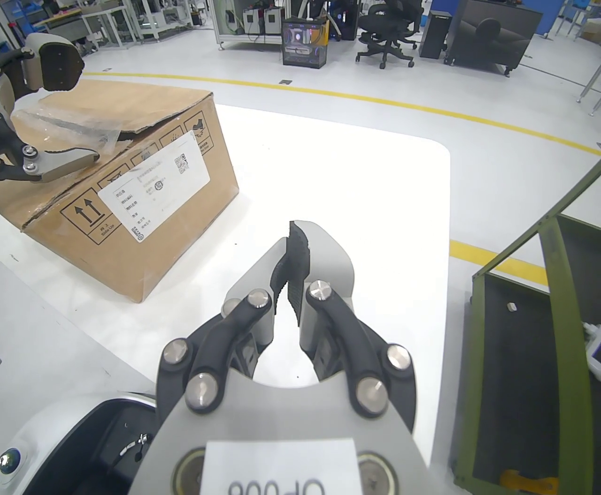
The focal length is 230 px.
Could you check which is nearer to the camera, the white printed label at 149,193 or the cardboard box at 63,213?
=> The cardboard box is nearer the lens.
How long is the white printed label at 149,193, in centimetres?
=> Around 12.8 centimetres, longest side.
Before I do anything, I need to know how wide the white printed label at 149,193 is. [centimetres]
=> Maybe 7.2 centimetres.
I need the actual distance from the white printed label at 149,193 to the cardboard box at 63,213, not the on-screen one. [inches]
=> Approximately 3.2 inches.
